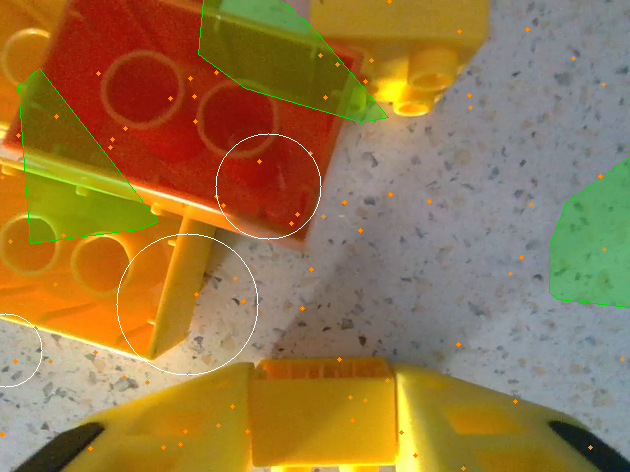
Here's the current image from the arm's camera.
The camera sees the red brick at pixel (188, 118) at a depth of 2.6 inches.
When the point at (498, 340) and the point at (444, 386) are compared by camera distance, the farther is the point at (498, 340).
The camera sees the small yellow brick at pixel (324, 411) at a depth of 3.1 inches.
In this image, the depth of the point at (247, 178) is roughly 2.7 inches.
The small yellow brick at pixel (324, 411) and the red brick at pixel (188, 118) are 2.4 inches apart.
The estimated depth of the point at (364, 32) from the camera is 2.6 inches.
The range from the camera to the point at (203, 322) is 3.9 inches.
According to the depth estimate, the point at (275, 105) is 2.4 inches from the camera.
